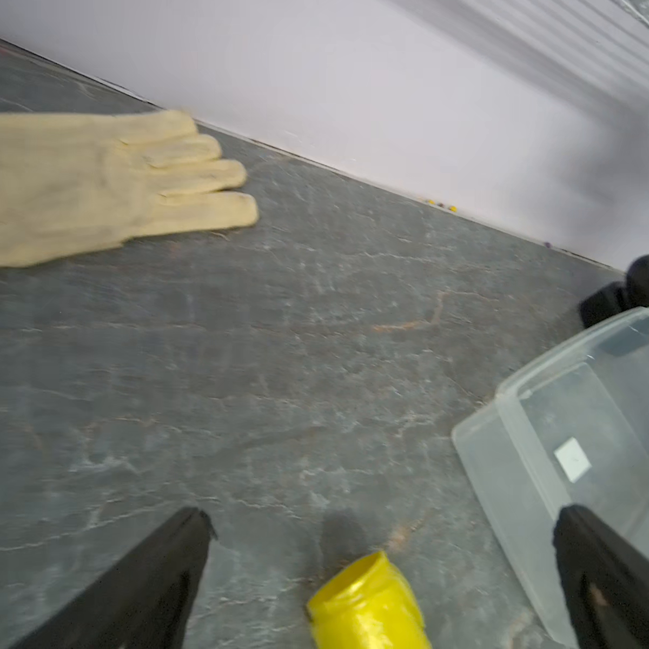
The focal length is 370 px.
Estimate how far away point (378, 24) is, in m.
0.350
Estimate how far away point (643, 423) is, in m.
0.453
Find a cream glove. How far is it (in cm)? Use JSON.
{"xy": [21, 191], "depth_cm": 26.9}
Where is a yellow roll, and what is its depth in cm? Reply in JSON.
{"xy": [366, 604], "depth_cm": 20.7}
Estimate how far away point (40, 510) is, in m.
0.204
